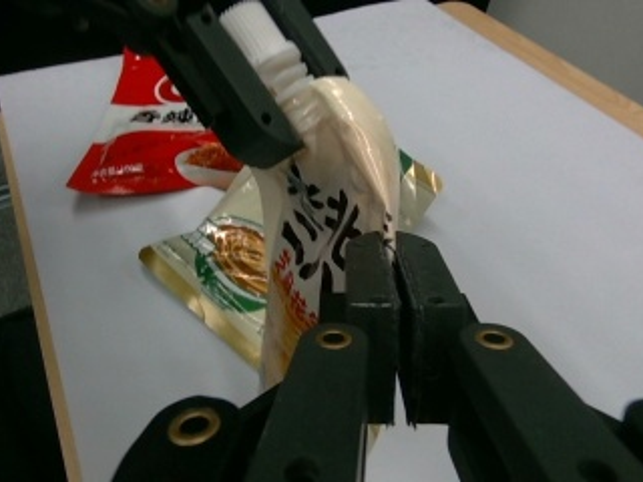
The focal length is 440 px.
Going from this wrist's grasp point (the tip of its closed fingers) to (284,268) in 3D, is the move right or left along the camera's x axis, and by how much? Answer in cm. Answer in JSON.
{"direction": "left", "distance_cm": 2.7}

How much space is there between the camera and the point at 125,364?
0.25m

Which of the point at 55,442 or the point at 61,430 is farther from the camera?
the point at 55,442

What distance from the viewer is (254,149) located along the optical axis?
0.12 meters

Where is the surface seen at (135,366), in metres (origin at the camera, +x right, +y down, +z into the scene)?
(-0.103, 0.070, 0.248)

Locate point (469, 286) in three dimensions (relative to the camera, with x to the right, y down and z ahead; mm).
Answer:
(98, 30, 284)

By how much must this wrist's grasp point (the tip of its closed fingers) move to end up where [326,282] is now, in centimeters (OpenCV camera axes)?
(-1.4, 0.5, 0.6)

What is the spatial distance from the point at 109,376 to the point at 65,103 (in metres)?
0.28

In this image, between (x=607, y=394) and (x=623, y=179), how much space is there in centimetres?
20.4

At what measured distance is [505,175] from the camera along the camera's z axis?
0.35 meters

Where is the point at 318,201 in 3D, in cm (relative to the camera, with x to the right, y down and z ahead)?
(-0.1, -1.0, 10.7)

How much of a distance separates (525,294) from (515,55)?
0.36 m

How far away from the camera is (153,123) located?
374 millimetres

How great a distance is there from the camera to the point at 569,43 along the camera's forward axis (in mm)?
1416

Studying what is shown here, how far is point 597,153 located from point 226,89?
1.249 ft

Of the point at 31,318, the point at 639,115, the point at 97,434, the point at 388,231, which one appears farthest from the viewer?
the point at 639,115

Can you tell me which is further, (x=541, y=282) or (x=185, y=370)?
(x=541, y=282)

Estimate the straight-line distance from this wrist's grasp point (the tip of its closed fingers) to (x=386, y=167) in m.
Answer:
0.03

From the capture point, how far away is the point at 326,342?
68 millimetres

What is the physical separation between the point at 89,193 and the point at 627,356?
0.38 metres

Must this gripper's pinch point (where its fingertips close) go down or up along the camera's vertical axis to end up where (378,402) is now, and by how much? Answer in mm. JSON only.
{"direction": "down", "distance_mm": 22}

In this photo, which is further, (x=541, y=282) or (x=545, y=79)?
(x=545, y=79)

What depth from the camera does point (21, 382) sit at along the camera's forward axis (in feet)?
0.99

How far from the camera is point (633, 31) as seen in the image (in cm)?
123.3

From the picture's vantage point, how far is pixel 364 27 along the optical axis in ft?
1.71

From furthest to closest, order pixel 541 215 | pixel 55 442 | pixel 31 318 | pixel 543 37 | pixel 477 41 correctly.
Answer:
pixel 543 37
pixel 477 41
pixel 31 318
pixel 541 215
pixel 55 442

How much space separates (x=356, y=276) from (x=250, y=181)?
0.788 ft
